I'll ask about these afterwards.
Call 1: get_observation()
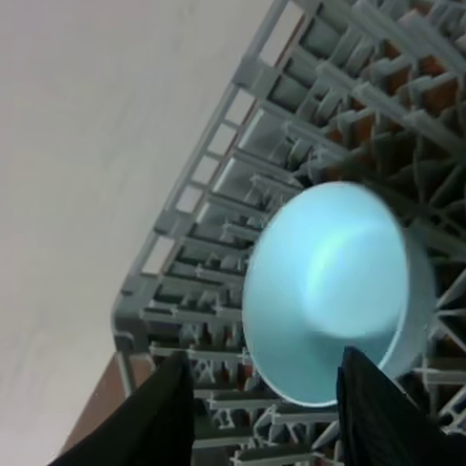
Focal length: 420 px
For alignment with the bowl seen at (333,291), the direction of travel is right.
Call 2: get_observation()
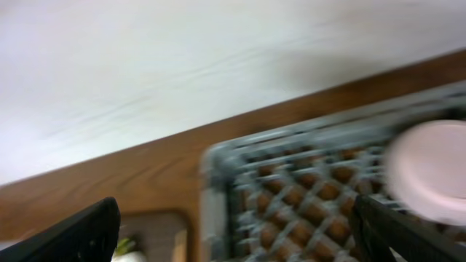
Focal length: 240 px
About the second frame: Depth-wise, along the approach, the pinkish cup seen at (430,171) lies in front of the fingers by 13.6cm.
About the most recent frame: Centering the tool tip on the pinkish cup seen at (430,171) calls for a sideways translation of 20.9cm to the right.
